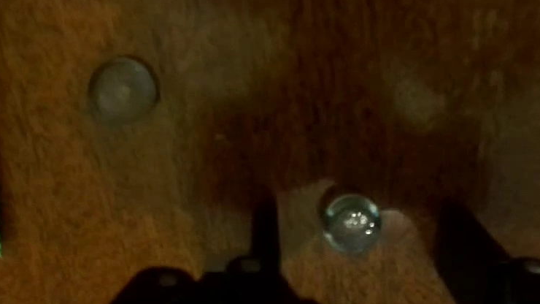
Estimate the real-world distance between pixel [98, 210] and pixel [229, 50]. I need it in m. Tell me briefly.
Close to 0.065 meters.
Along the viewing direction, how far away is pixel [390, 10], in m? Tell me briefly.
0.148 meters, roughly.
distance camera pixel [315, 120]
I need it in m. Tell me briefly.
0.158 meters.
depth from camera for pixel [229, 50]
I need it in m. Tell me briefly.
0.152 meters from the camera.
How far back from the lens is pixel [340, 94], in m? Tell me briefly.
Roughly 0.155 meters from the viewpoint.
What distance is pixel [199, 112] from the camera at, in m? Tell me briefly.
Pixel [199, 112] sits about 0.157 meters away.
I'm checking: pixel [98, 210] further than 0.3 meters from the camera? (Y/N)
N
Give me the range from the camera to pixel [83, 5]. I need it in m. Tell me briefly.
Pixel [83, 5] sits about 0.148 meters away.
